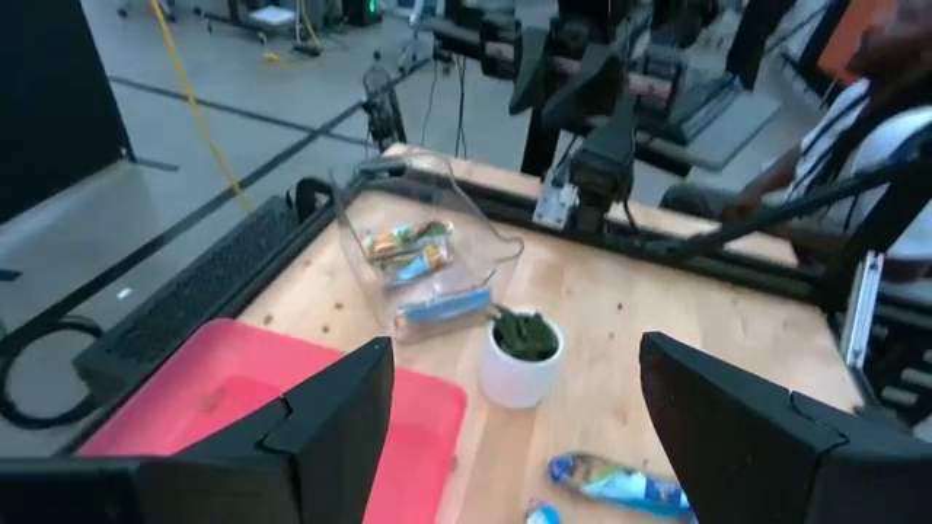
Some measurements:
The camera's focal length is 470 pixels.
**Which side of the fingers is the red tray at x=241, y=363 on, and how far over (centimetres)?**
left by 23.8 cm

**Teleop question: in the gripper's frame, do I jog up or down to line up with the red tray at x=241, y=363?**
down

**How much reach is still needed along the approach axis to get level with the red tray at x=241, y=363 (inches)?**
around 12.1 in

